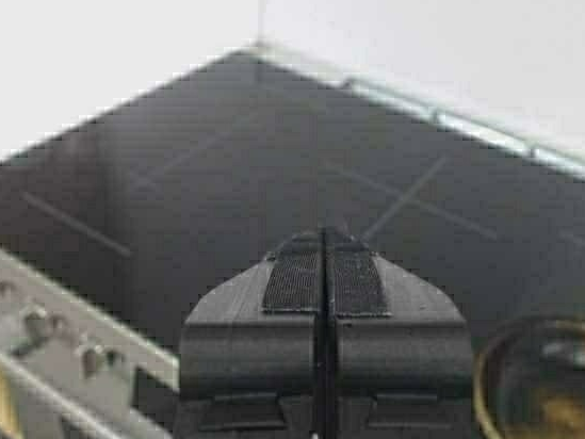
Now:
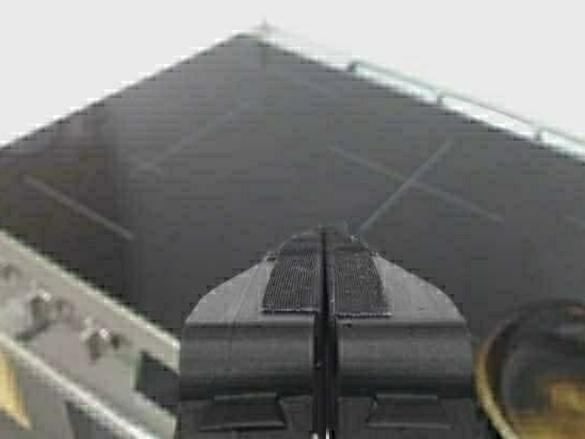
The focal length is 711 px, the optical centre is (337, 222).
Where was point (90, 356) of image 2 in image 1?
[82, 373]
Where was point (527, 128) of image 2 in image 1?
[520, 145]
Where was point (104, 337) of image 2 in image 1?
[99, 353]
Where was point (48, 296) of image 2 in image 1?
[43, 313]
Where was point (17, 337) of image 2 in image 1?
[9, 354]
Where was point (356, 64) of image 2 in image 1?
[349, 81]
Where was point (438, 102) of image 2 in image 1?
[433, 119]
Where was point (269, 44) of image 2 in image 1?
[260, 61]
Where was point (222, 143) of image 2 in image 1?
[217, 159]
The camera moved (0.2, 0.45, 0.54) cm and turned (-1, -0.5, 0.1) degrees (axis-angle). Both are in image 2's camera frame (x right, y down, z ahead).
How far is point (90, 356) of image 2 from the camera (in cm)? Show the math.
Same point in image 1: (82, 373)
Lens distortion: small
Without the rotation = (82, 373) rotated by (1, 0.5, -0.1) degrees = (90, 360)
Parallax in y = 360 - 356 = 4 px, too small to triangulate
Depth by eye ~ 67.2 cm
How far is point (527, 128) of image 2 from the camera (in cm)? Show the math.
Same point in image 1: (520, 145)
Lens distortion: small
Without the rotation = (520, 145) rotated by (1, 0.5, -0.1) degrees = (527, 132)
Parallax in y = 132 - 128 = 4 px, too small to triangulate
Depth by eye ~ 96.1 cm
